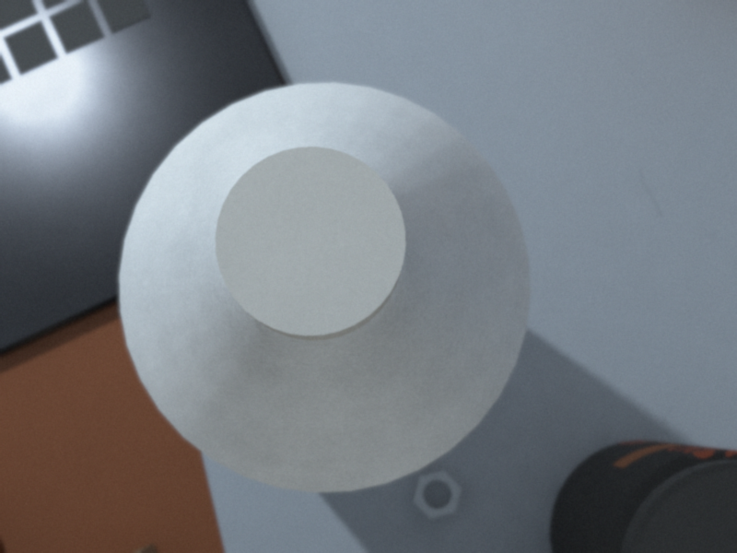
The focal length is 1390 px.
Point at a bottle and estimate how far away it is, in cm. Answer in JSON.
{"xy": [324, 287], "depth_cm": 21.7}
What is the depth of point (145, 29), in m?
0.526
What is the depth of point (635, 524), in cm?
38.3
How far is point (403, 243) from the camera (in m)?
0.218
